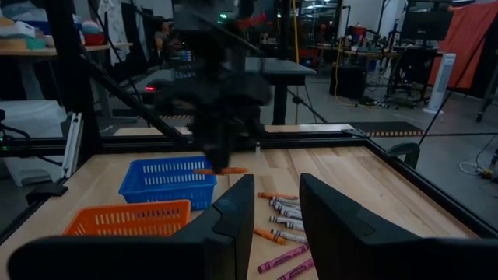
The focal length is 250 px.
If the orange tray at (152, 218) were pushed sideways toward the image's nearest edge, would it go right or left? Answer: Left.
Viewed in portrait after an anticlockwise quarter-turn, does the blue tray at (161, 180) lie toward the top or bottom? Answer: Bottom.
Placing a thin print of this photo face down on a lightbox and looking down through the paper, which side would the orange tray at (152, 218) appear on: left or right? Answer: Right.
